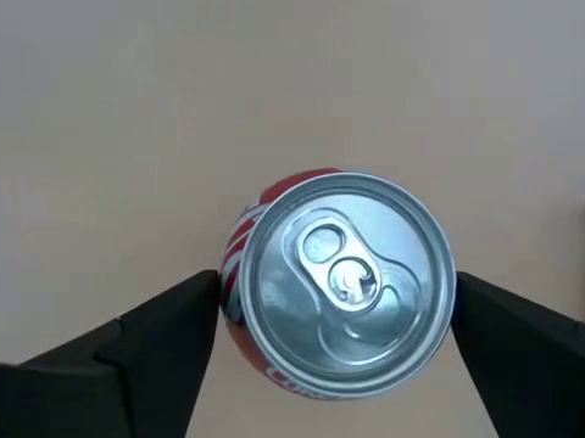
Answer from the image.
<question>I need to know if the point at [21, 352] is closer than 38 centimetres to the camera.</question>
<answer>yes</answer>
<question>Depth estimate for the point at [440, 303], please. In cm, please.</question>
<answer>9.5 centimetres</answer>
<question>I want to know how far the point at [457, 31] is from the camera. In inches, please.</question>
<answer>9.6 inches</answer>
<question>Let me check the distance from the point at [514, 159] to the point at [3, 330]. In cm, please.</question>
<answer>29.5 centimetres</answer>
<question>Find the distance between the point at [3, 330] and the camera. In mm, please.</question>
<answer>195 millimetres</answer>
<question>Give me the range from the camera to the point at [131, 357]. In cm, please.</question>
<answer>6.1 centimetres</answer>
